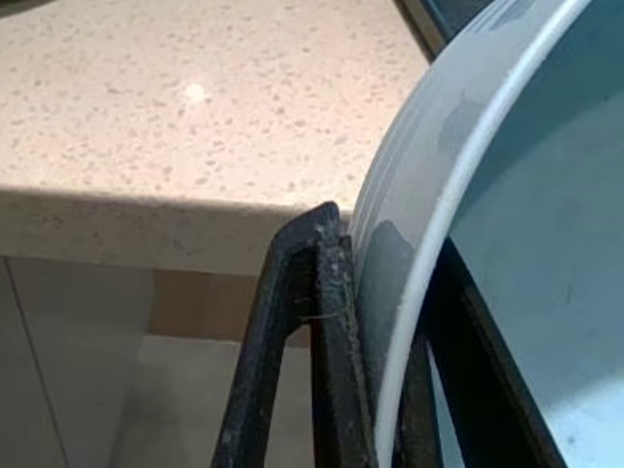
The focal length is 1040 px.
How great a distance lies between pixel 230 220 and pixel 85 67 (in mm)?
105

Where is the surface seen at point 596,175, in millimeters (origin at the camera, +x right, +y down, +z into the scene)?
(55, -11, 209)

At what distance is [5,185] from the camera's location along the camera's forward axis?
0.38 m

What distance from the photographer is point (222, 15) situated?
0.46m

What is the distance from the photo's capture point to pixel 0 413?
0.78 meters

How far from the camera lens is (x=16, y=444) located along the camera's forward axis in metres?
0.82

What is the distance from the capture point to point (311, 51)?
443 mm

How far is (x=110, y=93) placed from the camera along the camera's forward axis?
42.1 centimetres

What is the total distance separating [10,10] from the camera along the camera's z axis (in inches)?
18.18

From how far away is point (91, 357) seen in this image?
3.332ft

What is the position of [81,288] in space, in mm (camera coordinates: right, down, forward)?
(-216, 52, 960)

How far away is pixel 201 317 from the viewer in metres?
1.39

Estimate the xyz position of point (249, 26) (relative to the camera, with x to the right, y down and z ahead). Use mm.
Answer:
(-28, -89, 456)
